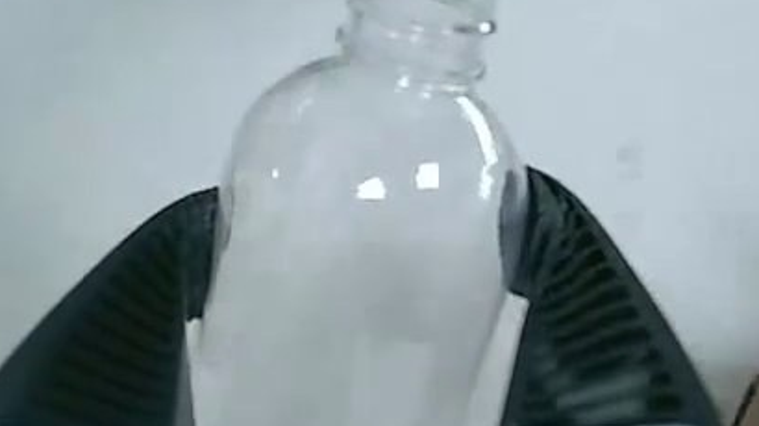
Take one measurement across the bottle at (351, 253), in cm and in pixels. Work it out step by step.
Physical size ≈ 4.2 cm
Edge pixels: (220, 233), (502, 276)
Size in pixels = √((502 − 220)² + (276 − 233)²) = 285 px
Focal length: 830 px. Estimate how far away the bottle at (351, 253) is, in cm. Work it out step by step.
Depth = focal length × physical size / size in pixels = 830 × 4.2 / 285 = 12.2 cm
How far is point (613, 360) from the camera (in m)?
0.093
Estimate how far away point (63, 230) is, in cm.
27.6
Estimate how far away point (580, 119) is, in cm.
34.9
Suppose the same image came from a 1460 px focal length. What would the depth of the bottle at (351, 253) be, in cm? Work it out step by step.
Depth = focal length × physical size / size in pixels = 1460 × 4.2 / 285 = 21.5 cm
